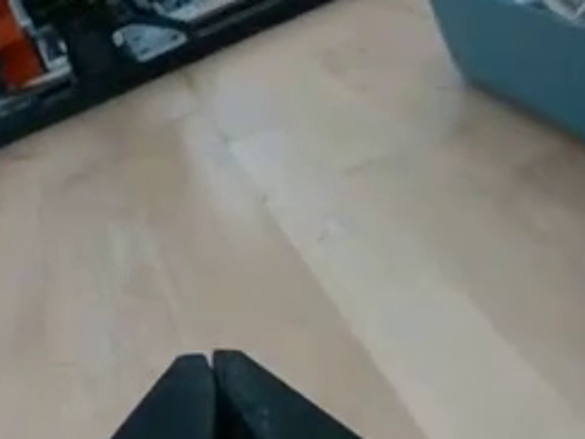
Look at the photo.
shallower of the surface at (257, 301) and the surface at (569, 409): The surface at (569, 409)
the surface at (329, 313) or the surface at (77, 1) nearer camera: The surface at (329, 313)
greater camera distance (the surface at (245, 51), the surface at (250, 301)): The surface at (245, 51)
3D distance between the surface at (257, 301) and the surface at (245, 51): 37.8 cm
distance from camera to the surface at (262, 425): 8.0 cm
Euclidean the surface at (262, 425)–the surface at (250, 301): 30.2 cm
